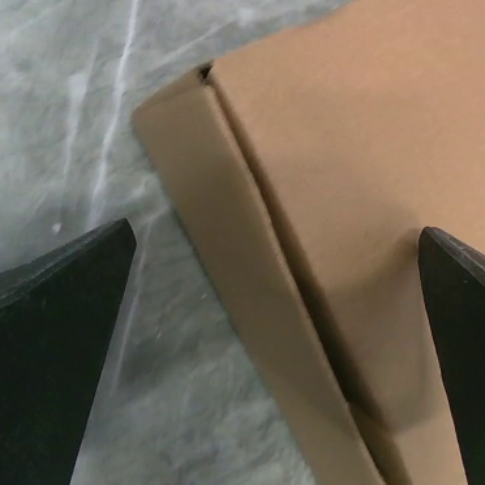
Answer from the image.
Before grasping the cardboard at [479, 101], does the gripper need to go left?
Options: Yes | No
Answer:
No
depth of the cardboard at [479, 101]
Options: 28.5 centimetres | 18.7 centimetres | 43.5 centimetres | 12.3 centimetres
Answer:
18.7 centimetres
